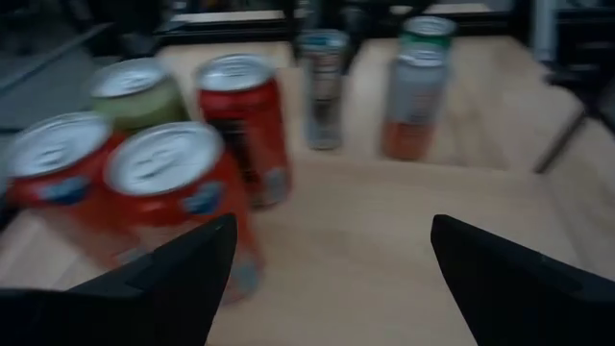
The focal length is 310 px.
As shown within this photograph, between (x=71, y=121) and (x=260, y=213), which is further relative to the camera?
(x=260, y=213)

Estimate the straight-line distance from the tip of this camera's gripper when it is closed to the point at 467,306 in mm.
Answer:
45

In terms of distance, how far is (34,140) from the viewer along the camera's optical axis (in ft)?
0.579

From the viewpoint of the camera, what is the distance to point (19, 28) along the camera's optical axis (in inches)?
114.53

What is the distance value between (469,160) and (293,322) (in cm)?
28.8

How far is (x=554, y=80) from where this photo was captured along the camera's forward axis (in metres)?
0.489

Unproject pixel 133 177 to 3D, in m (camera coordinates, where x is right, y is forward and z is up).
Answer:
(-0.086, 0.152, -0.001)

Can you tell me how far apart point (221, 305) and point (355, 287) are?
0.328ft

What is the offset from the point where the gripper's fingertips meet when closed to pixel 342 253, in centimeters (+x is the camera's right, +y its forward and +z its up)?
(1.7, 14.8, -4.5)

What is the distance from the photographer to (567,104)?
1.472 feet

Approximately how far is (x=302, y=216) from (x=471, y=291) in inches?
8.07

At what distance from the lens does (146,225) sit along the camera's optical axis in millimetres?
151

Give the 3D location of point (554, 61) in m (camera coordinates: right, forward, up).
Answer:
(0.430, 0.539, 0.202)

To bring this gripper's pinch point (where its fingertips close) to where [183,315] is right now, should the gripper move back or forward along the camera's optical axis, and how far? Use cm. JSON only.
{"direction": "back", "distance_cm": 4.0}

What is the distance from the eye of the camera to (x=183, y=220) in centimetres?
15.2

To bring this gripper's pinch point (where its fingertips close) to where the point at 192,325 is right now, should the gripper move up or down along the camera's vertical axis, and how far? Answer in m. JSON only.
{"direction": "down", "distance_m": 0.017}

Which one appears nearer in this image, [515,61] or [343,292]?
[343,292]

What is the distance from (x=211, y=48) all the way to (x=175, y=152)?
1.827ft

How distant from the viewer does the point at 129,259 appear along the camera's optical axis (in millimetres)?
212

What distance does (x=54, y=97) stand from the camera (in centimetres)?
215.1

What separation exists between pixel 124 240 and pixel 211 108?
0.104m

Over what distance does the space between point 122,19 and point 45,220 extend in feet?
9.353

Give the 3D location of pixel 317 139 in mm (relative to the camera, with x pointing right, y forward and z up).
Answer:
(10, 401, 47)

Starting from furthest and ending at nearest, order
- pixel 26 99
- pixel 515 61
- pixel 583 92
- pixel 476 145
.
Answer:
pixel 26 99 → pixel 515 61 → pixel 583 92 → pixel 476 145

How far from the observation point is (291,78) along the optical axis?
1.775 ft

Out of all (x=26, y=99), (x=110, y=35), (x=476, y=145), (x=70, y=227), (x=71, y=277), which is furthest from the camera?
(x=110, y=35)
